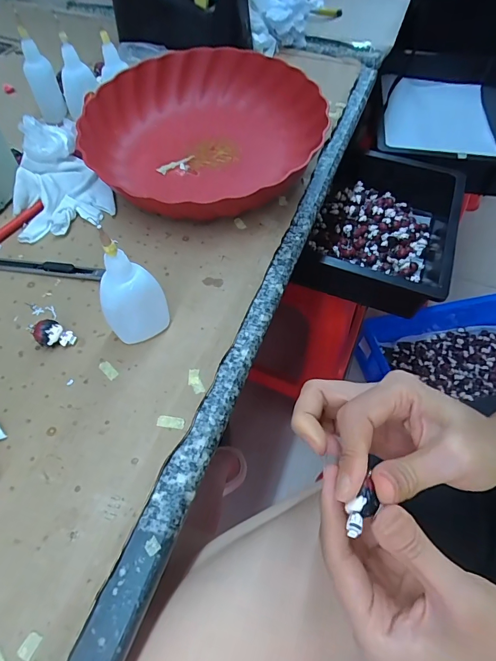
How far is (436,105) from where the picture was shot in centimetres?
97.7

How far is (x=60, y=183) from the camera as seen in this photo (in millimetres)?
394

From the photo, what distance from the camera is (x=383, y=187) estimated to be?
754 mm

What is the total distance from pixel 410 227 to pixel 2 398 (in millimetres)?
676

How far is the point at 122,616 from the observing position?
215 mm

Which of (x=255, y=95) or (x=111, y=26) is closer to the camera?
(x=255, y=95)

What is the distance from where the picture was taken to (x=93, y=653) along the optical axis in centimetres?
20.6

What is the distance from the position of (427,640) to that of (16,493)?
0.786 ft

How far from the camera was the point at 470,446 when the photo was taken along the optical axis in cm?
19.9

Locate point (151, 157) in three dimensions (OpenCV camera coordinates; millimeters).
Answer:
(-109, -195, 433)

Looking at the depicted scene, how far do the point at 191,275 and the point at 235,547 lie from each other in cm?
22.6

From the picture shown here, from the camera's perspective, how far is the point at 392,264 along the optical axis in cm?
65.5

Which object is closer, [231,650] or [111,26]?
[231,650]

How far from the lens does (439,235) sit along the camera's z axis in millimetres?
720

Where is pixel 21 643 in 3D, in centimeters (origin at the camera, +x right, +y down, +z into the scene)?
(-11.9, 16.5, 20.3)

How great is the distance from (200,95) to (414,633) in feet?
1.74

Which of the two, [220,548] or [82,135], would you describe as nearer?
[220,548]

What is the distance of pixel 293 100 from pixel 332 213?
0.990 ft

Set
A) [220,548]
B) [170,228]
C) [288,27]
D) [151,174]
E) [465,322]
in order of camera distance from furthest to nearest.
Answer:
[465,322]
[288,27]
[151,174]
[170,228]
[220,548]

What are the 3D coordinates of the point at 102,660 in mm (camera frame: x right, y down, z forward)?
(-78, 175, 205)

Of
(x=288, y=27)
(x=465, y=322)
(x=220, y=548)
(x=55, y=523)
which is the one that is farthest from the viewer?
(x=465, y=322)

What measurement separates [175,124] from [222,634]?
493 mm

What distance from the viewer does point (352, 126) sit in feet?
1.63
